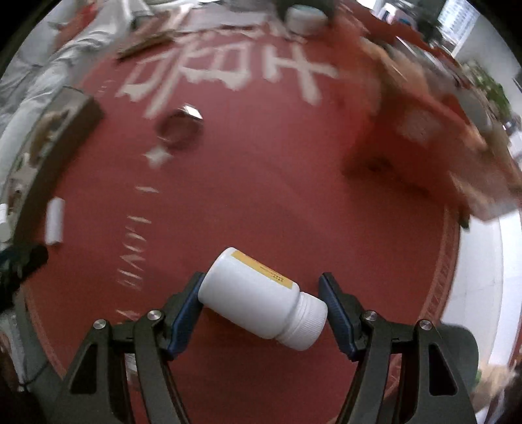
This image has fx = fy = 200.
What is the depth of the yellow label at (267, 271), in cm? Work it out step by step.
Actual size ~ 3.3 cm
Endpoints: (233, 252), (292, 286)
Apparent size = sqrt((292 - 233)**2 + (286 - 252)**2) = 68 px
Depth = focal length * actual size / apparent size = 200 * 3.3 / 68 = 9.7 cm
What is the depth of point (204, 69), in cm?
17.8
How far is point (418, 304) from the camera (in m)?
0.12
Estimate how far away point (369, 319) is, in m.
0.07
